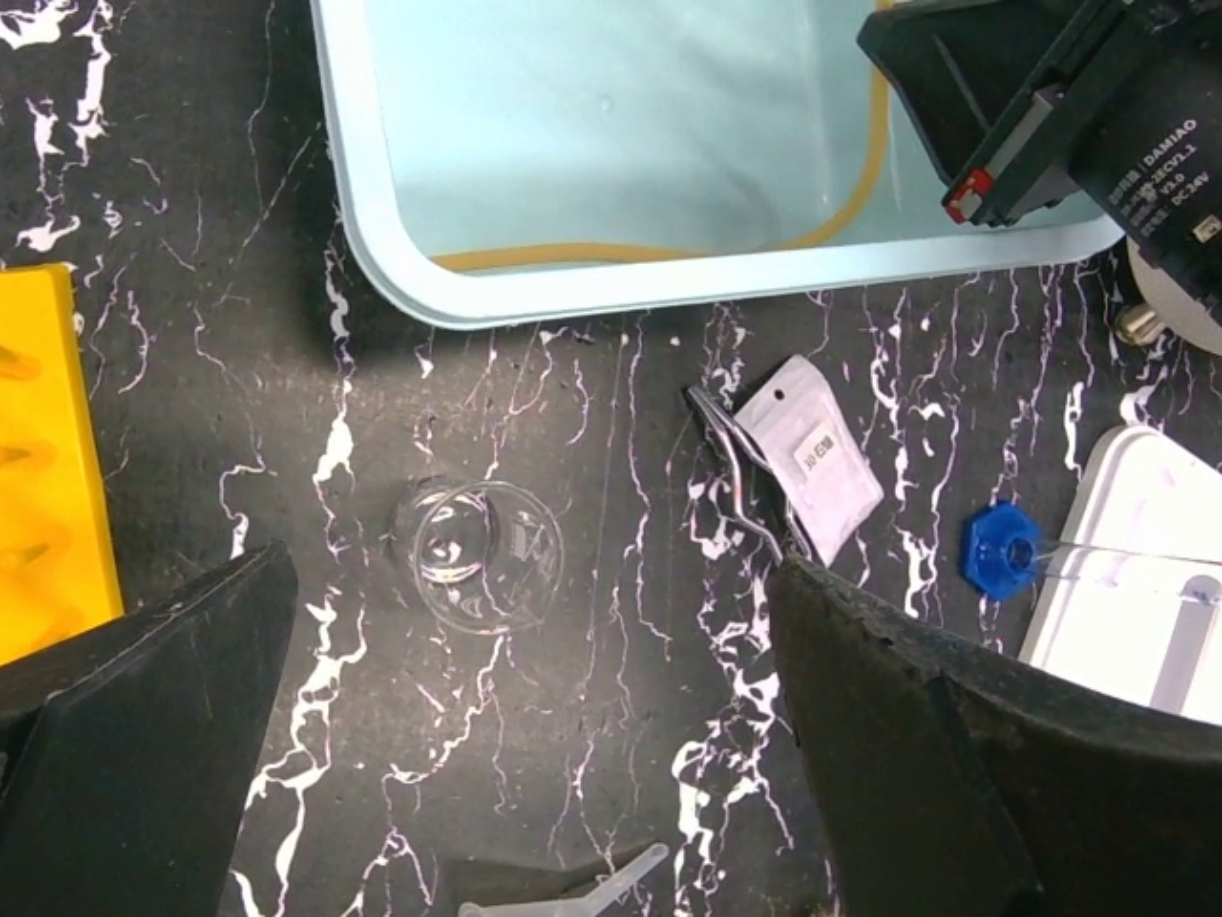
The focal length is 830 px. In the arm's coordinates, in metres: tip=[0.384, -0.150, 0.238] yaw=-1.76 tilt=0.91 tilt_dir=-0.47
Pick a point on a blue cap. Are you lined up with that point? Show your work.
Blue cap: at (999, 549)
Spot straight below the gripper: (359, 501)
Error right in the image ≈ 0.355 m
Error up in the image ≈ -0.033 m
Image right, in the arm's axes = (cos(yaw), sin(yaw)) = (cos(-1.76), sin(-1.76)) = (-0.188, -0.982)
Image up, in the arm's axes = (-sin(yaw), cos(yaw)) = (0.982, -0.188)
Move = error right · image right + error up · image up = 0.355 · (-0.188, -0.982) + (-0.033) · (0.982, -0.188) = (-0.099, -0.342) m
Goal = tip + move = (0.384, -0.150) + (-0.099, -0.342) = (0.285, -0.492) m
Length of the move = √((-0.099)² + (-0.342)²) = 0.356 m
Lined up (within 0.02 m)? 0.356 ≥ 0.02, so no
